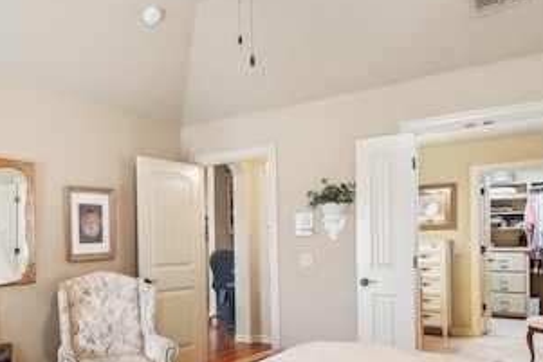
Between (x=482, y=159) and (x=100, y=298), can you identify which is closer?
(x=100, y=298)

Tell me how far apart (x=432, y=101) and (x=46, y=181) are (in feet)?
9.79

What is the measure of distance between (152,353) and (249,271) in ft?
9.12

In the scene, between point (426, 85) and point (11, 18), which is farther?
point (426, 85)

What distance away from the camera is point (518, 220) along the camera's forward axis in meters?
7.70

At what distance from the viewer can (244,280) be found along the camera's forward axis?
5685mm

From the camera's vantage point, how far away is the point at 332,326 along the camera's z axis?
3.84 metres

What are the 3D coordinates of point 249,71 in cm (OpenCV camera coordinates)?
(-23, -89, 401)

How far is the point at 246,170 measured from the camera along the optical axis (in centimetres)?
586

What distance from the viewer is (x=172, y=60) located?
393 centimetres

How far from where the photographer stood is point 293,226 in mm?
4119

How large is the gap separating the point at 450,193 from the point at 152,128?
401 cm

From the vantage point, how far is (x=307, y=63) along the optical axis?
385 cm

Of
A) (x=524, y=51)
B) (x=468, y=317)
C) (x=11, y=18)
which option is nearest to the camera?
(x=11, y=18)

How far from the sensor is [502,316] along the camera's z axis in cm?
733

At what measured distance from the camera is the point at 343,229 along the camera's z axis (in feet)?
12.9

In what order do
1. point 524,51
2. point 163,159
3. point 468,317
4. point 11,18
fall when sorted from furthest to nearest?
point 468,317, point 163,159, point 524,51, point 11,18

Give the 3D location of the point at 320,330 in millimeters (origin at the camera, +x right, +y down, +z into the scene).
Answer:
(393, 1310, 3884)

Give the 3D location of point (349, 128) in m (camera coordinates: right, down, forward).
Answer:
(0.59, -0.39, 4.01)

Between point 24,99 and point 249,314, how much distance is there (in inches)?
144

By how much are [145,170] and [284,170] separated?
4.08ft

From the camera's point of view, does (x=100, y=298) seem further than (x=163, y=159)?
No

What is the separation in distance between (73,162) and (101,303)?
1188mm
